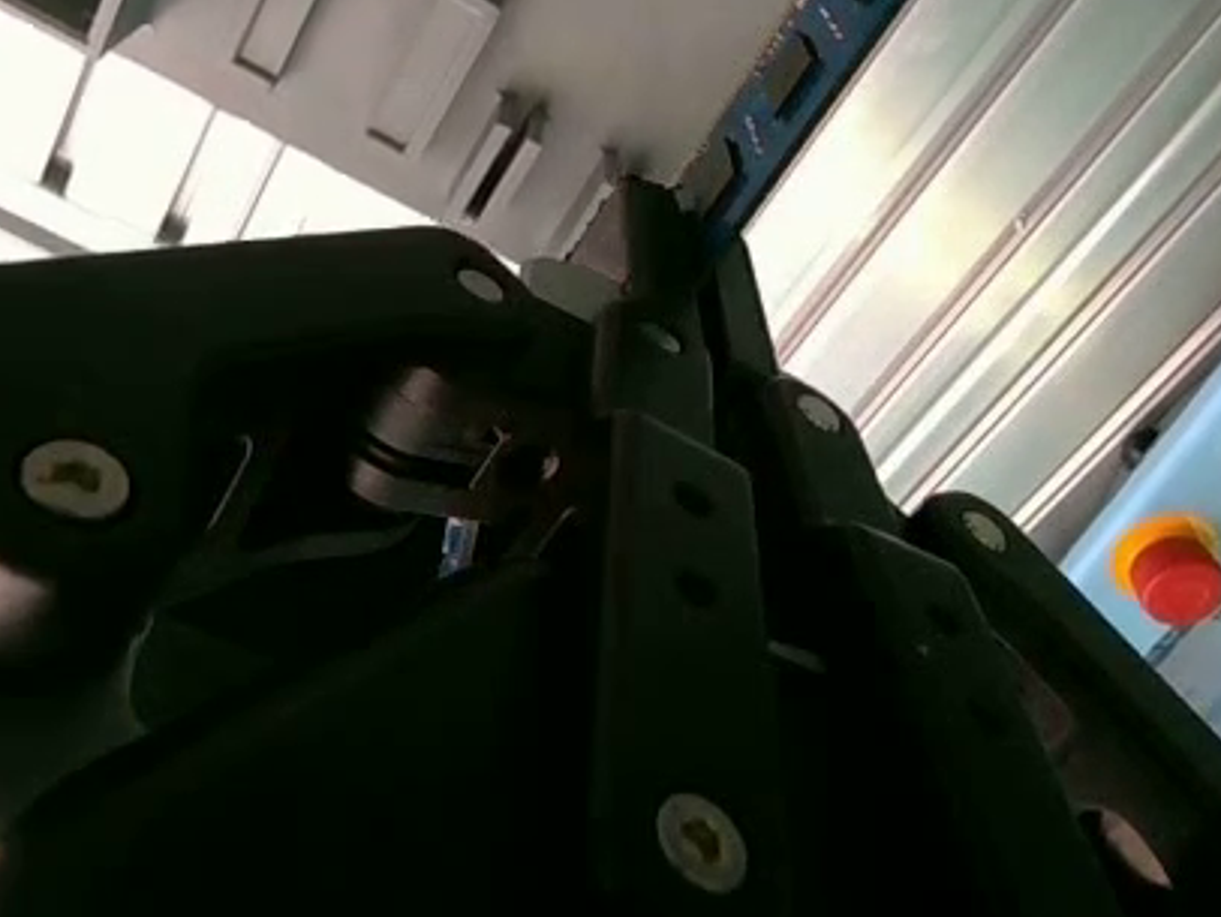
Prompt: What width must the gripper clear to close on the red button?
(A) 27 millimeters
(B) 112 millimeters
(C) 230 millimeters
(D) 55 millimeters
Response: (A)

